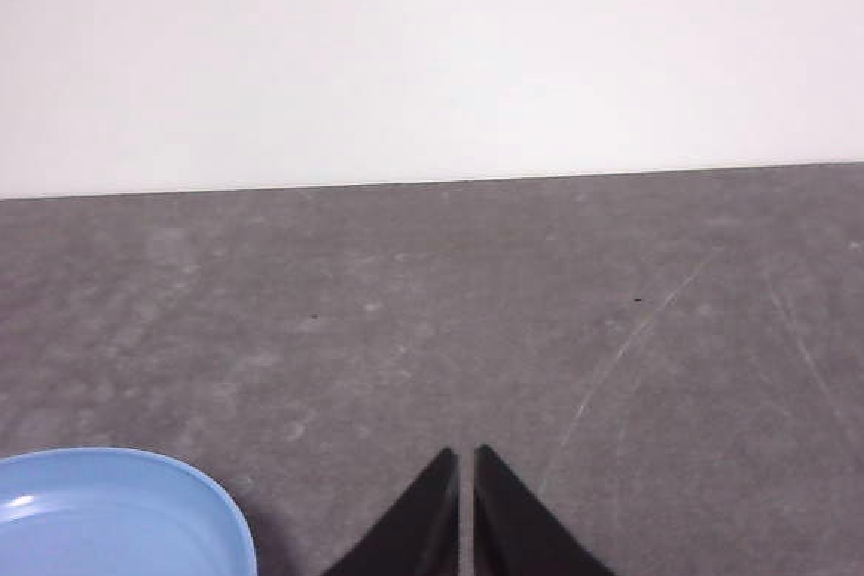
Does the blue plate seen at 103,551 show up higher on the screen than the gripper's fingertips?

No.

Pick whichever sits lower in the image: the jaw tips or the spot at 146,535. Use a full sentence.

The spot at 146,535 is lower in the image.

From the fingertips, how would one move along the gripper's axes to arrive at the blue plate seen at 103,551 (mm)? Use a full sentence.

To bring the fingertips to the blue plate seen at 103,551, the gripper must move 154 millimeters left, 128 millimeters down and 126 millimeters forward.

